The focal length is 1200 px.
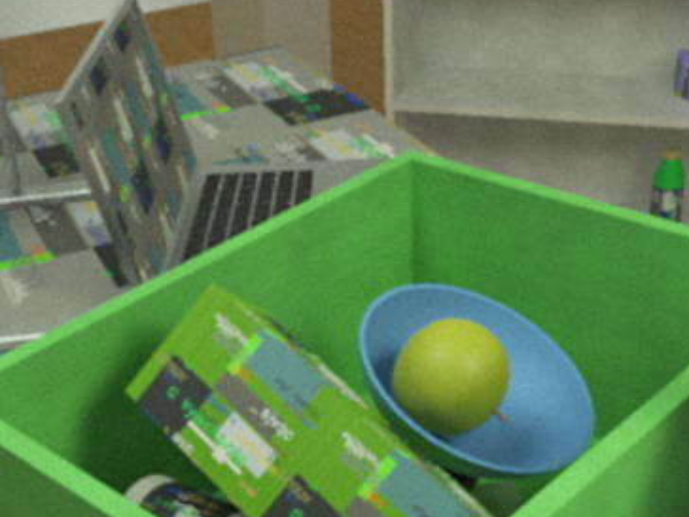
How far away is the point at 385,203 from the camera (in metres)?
0.845

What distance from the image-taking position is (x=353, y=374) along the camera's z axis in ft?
2.866

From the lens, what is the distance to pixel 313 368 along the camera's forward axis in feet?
2.075

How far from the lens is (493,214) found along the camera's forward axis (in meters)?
0.823

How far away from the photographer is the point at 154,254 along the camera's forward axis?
1.039 m

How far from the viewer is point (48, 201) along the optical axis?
122.9 centimetres

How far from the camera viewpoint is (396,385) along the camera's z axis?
0.672 metres

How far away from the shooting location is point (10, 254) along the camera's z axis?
3.719ft
